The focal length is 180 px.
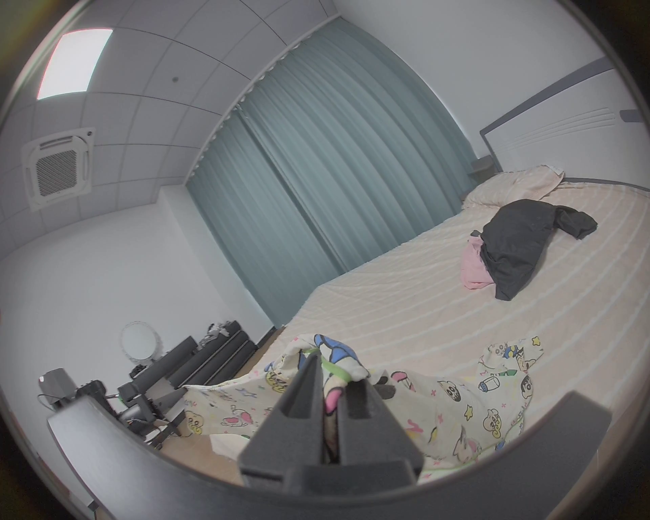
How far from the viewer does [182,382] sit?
4.322ft

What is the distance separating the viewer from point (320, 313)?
1084mm

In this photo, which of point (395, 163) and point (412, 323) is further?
point (395, 163)

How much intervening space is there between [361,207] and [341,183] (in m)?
0.30

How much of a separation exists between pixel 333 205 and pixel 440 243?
3.617ft

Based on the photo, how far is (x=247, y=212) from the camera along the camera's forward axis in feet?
6.89

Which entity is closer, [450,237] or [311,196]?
[450,237]

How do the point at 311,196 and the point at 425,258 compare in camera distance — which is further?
the point at 311,196

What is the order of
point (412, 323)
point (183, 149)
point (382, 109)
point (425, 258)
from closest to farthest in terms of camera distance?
point (412, 323) < point (425, 258) < point (382, 109) < point (183, 149)

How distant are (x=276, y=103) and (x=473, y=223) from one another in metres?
2.20

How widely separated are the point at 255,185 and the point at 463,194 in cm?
226.3

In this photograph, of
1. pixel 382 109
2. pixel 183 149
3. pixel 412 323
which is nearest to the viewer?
pixel 412 323

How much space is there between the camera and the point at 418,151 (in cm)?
132.1

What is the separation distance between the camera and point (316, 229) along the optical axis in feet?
6.13

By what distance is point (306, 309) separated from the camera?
1.32 m

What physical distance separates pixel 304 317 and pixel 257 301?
5.391 feet

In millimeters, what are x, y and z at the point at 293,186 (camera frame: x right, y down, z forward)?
(-333, -797, 1787)

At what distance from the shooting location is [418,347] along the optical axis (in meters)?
0.42

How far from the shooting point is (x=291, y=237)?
199.1cm

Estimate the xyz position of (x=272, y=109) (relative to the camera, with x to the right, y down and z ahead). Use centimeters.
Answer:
(-59.4, -170.7, 155.9)

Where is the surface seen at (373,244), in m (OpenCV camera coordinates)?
(0.490, -0.158, 1.714)

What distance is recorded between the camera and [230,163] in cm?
196.5

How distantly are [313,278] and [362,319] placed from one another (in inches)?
53.50
